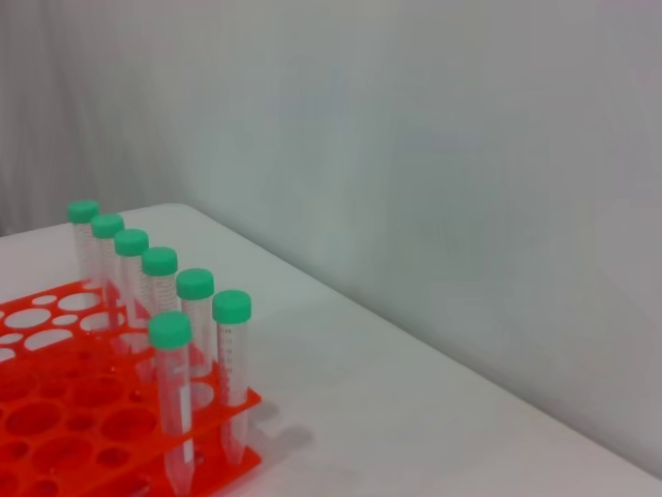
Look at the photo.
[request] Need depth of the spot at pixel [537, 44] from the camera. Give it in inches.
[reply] 15.7in
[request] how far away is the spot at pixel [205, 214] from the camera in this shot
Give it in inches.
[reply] 31.1in
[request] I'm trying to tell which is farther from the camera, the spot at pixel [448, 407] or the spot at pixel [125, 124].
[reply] the spot at pixel [125, 124]
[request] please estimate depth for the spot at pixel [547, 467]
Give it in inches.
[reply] 16.5in
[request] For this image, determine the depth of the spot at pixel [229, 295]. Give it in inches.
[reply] 13.6in
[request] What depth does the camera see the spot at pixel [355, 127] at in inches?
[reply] 21.3in
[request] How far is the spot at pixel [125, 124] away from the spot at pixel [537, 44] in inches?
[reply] 25.1in
